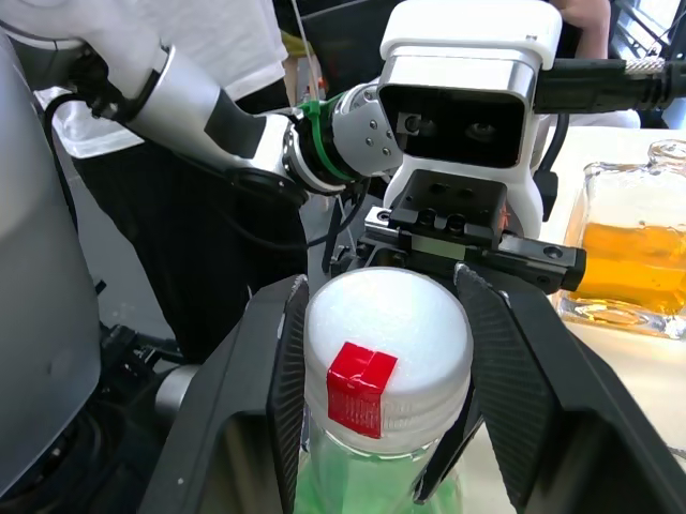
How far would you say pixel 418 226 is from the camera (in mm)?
146

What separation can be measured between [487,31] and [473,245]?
64 millimetres

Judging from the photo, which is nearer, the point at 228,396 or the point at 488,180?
the point at 228,396

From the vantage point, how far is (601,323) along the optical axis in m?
0.32

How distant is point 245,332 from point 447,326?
44 mm

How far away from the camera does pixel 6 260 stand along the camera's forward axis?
0.729ft

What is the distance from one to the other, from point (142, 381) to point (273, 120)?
30.2 centimetres

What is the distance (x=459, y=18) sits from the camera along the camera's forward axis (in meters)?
0.11

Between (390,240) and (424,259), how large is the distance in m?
0.01

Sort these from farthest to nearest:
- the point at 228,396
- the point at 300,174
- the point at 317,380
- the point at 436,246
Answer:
the point at 300,174 → the point at 436,246 → the point at 317,380 → the point at 228,396

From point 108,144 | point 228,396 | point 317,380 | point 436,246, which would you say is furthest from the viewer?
point 108,144

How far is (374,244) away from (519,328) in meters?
0.09

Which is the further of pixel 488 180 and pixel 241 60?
pixel 241 60

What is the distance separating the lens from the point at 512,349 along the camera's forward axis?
0.07m

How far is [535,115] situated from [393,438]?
104 mm

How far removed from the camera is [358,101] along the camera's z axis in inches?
9.94

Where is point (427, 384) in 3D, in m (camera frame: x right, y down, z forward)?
(0.016, 0.026, 0.082)

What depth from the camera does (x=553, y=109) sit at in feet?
0.42

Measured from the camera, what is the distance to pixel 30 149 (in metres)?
0.23

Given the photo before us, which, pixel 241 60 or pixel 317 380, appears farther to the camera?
pixel 241 60

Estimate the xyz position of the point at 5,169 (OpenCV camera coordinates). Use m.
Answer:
(-0.172, -0.043, 0.210)

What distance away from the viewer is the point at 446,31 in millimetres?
112

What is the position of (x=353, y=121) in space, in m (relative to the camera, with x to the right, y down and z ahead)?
(0.006, -0.082, 0.258)
